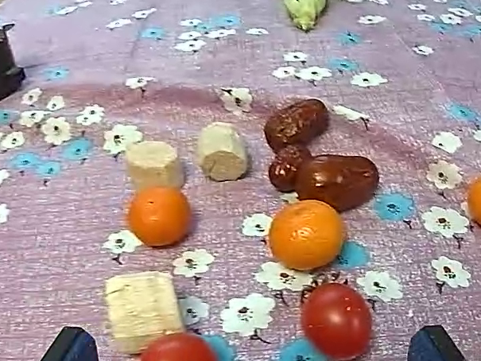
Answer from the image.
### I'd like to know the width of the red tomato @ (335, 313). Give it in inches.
1.1 in.

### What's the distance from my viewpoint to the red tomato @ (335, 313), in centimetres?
19.4 cm.

